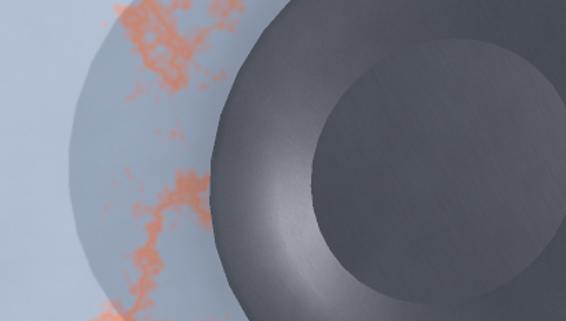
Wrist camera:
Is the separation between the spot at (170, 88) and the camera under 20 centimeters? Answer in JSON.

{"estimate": false}

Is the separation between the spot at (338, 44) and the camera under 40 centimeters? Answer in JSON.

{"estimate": true}

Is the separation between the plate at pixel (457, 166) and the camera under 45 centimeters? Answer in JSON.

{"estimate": true}

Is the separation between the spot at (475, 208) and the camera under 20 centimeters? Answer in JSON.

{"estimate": false}

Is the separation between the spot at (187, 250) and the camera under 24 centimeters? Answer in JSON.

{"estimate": false}

